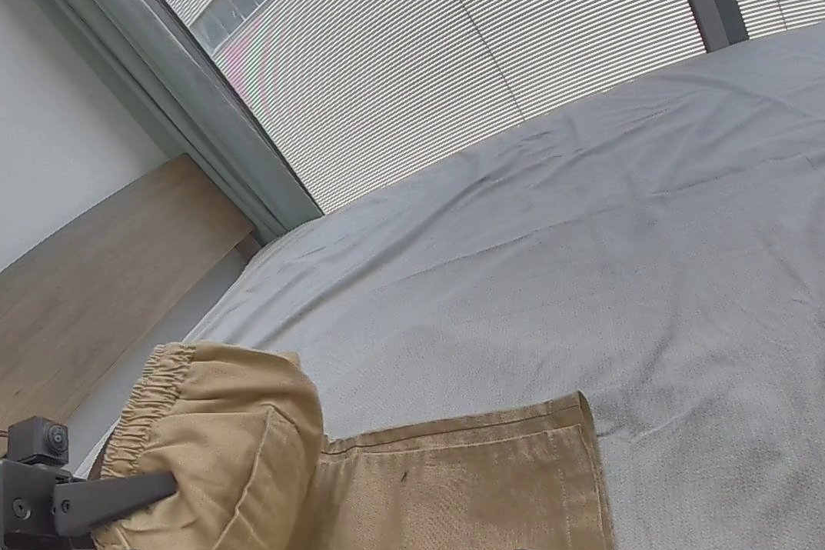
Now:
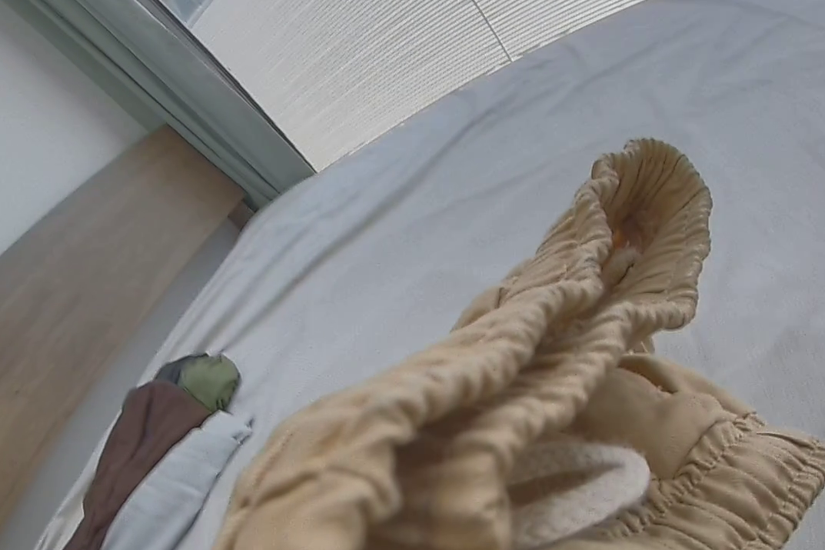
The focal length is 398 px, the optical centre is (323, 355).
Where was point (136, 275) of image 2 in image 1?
[143, 295]
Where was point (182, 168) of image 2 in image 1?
[197, 196]
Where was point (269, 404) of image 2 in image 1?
hidden
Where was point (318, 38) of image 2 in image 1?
[337, 88]
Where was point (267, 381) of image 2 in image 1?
hidden
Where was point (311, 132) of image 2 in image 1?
[322, 175]
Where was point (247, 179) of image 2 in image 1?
[258, 214]
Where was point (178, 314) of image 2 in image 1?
[179, 336]
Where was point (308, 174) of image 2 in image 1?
[316, 215]
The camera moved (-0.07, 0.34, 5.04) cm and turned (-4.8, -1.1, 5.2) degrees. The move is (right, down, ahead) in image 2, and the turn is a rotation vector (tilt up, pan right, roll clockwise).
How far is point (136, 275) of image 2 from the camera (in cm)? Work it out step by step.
In image 1: (143, 295)
Lens distortion: too large to triangulate
Estimated depth ≈ 105.8 cm
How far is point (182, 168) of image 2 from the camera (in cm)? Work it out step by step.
In image 1: (197, 196)
Lens distortion: too large to triangulate
Estimated depth ≈ 124.2 cm
